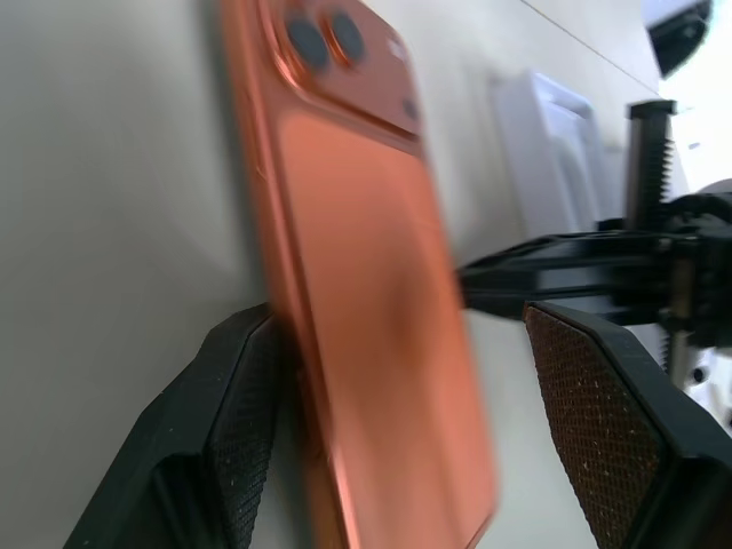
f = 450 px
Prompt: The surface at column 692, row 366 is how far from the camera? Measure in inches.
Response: 5.8

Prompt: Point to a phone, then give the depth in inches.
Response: column 379, row 310, 4.2 inches

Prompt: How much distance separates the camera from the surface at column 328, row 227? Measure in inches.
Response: 4.0

